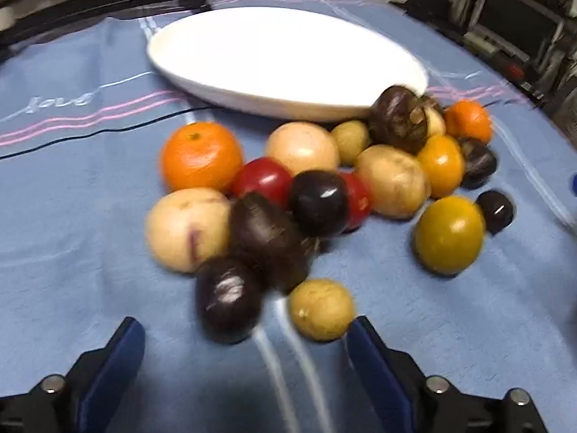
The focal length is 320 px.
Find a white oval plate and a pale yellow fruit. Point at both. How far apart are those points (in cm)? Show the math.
White oval plate: at (265, 61), depth ≈ 27.2 cm
Pale yellow fruit: at (188, 231), depth ≈ 12.7 cm
Difference in the image plane ≈ 17.2 cm
Depth difference = 27.2 - 12.7 = 14.5 cm
Distance = √(difference in the image plane² + depth difference²) = √(17.2² + 14.5²) = 22.5 cm
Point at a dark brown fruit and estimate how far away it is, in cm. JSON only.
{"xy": [397, 121], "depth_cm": 15.8}
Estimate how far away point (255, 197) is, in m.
0.123
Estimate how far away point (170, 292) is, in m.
0.134
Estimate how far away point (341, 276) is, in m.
0.143
